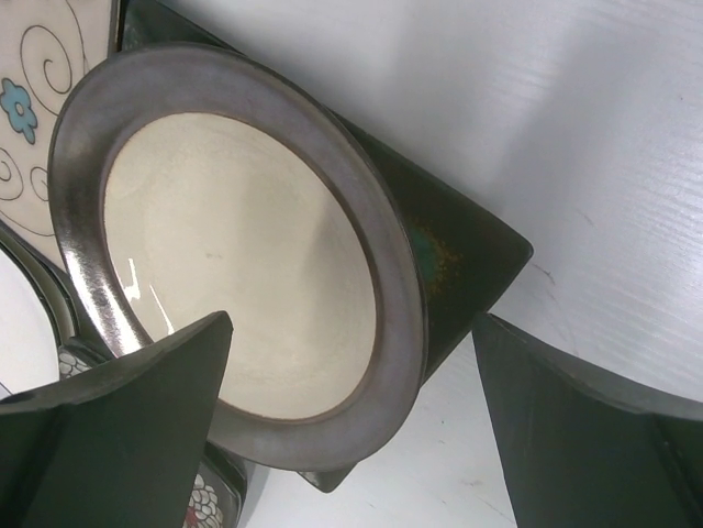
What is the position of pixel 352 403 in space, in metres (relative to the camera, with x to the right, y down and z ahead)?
(0.000, 0.066, 0.213)

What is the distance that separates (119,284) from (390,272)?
0.181 meters

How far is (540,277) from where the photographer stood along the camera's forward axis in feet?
0.576

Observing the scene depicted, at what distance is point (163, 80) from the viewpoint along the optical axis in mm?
174

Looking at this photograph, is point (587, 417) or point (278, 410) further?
point (278, 410)

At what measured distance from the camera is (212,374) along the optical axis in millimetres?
132

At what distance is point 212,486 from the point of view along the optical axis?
317 millimetres

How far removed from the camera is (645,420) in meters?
0.061

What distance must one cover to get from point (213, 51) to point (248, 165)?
0.160 feet

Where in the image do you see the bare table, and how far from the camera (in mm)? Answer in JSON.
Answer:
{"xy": [593, 165], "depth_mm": 151}

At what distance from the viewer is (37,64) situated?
241mm

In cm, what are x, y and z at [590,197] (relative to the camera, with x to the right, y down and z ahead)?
(8.7, -2.6, 15.5)

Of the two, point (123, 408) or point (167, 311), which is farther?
point (167, 311)

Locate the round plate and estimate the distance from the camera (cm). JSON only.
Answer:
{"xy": [242, 286], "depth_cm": 22.8}

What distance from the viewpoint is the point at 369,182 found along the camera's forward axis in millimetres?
152

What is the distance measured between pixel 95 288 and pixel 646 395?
0.275 meters

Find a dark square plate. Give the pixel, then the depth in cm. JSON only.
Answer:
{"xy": [461, 253], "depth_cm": 17.0}

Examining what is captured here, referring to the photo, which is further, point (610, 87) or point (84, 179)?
point (84, 179)

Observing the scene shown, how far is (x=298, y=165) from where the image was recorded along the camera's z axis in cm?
17.6

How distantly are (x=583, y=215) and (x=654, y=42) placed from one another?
2.26 inches
